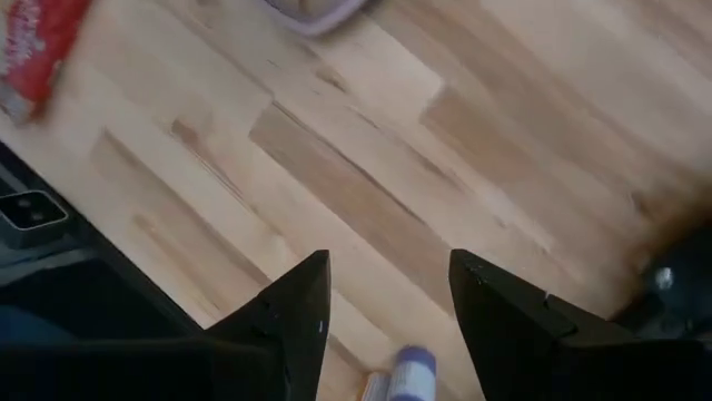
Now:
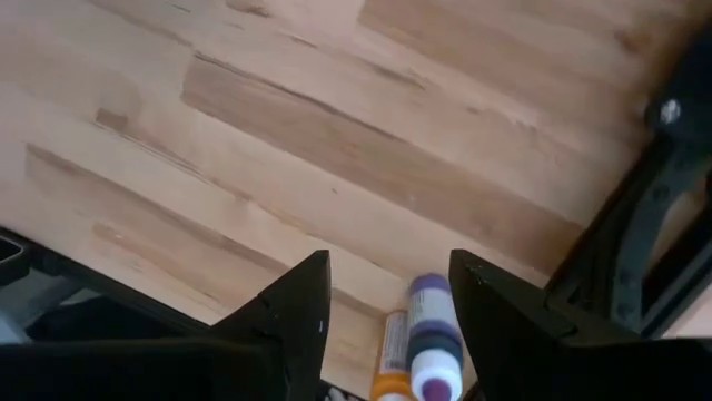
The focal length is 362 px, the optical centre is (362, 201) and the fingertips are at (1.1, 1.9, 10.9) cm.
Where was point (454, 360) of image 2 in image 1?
out of view
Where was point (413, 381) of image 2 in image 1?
out of view
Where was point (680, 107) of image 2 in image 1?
[673, 279]
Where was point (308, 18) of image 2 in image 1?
[379, 104]
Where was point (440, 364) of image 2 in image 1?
out of view
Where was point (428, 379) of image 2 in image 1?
out of view
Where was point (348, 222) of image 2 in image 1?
[359, 279]
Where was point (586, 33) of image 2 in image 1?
[608, 188]
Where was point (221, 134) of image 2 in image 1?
[274, 173]
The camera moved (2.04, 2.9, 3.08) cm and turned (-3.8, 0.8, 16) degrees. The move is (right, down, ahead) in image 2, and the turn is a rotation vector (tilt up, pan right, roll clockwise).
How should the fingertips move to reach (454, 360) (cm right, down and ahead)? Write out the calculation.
In image 1: out of view, so can't triangulate
Depth by eye ≈ 20.0 cm
Right of the camera = (x - centre x) * depth / focal length = (454 - 362) * 20.0 / 362 = 5.1 cm
Down from the camera = (y - centre y) * depth / focal length = (360 - 201) * 20.0 / 362 = 8.8 cm
Offset = (right, down, depth) - fingertips = (5.1, 8.8, 20.0) - (1.1, 1.9, 10.9) = (4.0, 6.9, 9.1) cm
Would closing now pinch that exact spot? no
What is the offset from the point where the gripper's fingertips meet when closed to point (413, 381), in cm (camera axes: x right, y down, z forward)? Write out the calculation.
In image 1: out of view, so can't triangulate
Depth by eye ≈ 19.7 cm
Right of the camera = (x - centre x) * depth / focal length = (413 - 362) * 19.7 / 362 = 2.8 cm
Down from the camera = (y - centre y) * depth / focal length = (381 - 201) * 19.7 / 362 = 9.8 cm
Offset = (right, down, depth) - fingertips = (2.8, 9.8, 19.7) - (1.1, 1.9, 10.9) = (1.7, 7.9, 8.8) cm
Would closing now pinch that exact spot? no
